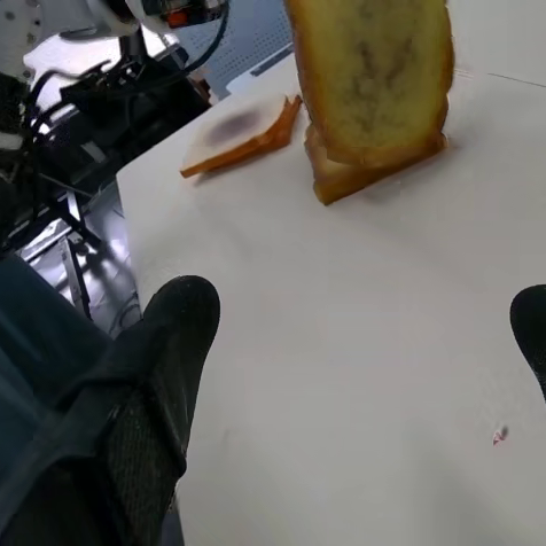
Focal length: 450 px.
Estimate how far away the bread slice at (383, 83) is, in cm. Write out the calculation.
Physical span ≈ 12.1 cm
Edges: (301, 83), (451, 83)
Span in pixels = 451 − 301 = 150 px
Distance from the camera = focal length × physical span ÷ span in pixels = 450 × 12.1 ÷ 150 = 36.3 cm
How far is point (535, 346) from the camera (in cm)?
9.5
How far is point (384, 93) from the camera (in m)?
0.351
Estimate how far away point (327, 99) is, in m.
0.348
